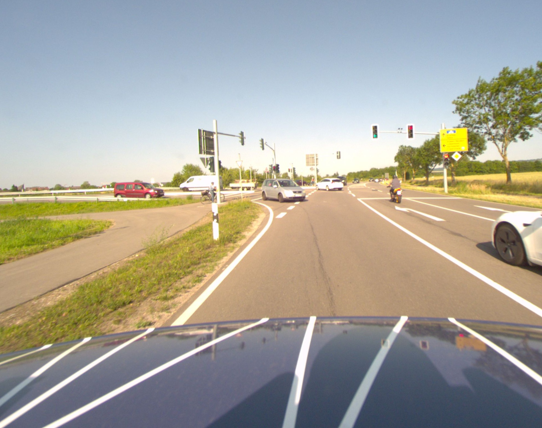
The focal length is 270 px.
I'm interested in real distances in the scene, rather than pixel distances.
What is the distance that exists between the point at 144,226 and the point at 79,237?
227 cm

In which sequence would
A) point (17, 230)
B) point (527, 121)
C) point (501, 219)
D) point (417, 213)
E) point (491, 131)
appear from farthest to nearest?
point (491, 131) > point (527, 121) > point (17, 230) > point (417, 213) > point (501, 219)

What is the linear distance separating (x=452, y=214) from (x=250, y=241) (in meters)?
8.39

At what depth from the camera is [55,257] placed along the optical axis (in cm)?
877

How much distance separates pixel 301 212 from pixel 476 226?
749 cm

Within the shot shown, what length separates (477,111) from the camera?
2434 cm

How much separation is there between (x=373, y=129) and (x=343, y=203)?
9.93 metres

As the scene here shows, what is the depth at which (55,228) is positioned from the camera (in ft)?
47.7

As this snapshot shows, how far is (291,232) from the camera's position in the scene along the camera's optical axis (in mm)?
8714

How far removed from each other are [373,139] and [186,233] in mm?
18367

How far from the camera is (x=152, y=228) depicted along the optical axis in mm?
12750

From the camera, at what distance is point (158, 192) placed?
96.4ft

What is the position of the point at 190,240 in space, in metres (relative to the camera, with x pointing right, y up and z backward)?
(-2.36, -0.76, -8.97)

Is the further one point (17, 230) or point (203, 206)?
point (203, 206)

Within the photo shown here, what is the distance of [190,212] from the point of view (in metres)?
17.2

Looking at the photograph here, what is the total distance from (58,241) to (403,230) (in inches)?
477

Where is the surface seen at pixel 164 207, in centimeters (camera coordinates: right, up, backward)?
(-765, 59, -2184)

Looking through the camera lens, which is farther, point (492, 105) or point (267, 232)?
point (492, 105)

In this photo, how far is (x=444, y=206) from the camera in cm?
1316

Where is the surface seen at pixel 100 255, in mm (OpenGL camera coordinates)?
(-4501, -1055, -8353)

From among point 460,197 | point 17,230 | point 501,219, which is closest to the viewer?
point 501,219

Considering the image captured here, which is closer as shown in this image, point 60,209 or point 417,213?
point 417,213

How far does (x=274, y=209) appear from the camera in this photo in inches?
608
